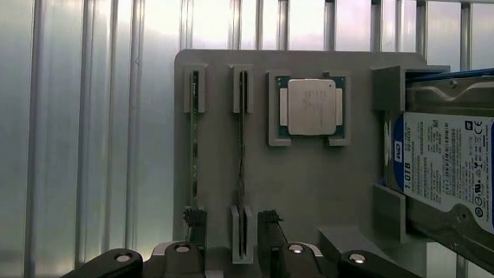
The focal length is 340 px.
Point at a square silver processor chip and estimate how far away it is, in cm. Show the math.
Pixel: (312, 97)
Opposite edges: (312, 79), (312, 135)
Size in pixels = 135 − 79 = 56 px
Physical size ≈ 4.2 cm
Depth = focal length × physical size / size in pixels = 340 × 4.2 / 56 = 25.5 cm
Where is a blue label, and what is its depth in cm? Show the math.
Pixel: (399, 128)
Opposite edges: (398, 118), (398, 185)
Size in pixels = 185 − 118 = 67 px
Physical size ≈ 4.9 cm
Depth = focal length × physical size / size in pixels = 340 × 4.9 / 67 = 24.9 cm
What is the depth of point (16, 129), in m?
0.271
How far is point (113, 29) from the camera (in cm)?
27.9
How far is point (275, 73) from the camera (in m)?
0.264
